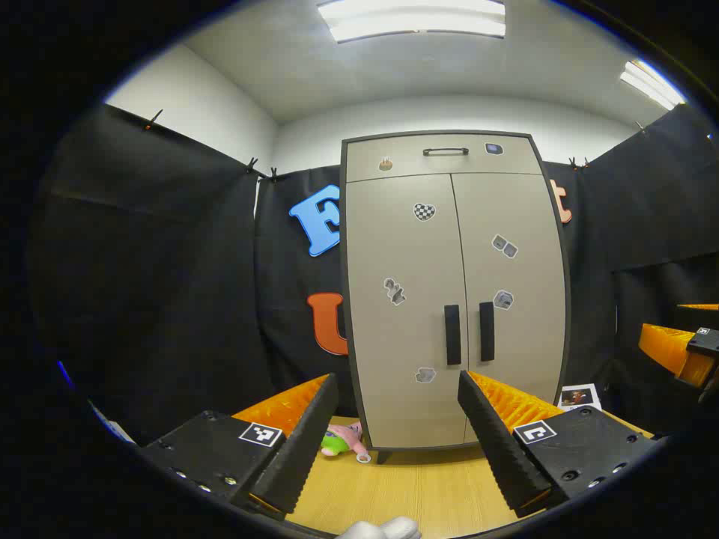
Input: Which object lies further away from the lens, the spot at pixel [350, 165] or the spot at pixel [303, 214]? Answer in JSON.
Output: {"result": "spot at pixel [303, 214]"}
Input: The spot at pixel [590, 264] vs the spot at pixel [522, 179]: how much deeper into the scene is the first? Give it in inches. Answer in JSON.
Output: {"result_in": 9.5}
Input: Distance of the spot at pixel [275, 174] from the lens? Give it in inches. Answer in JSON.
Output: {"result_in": 44.4}
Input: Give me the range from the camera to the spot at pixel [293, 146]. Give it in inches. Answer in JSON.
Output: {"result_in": 62.3}
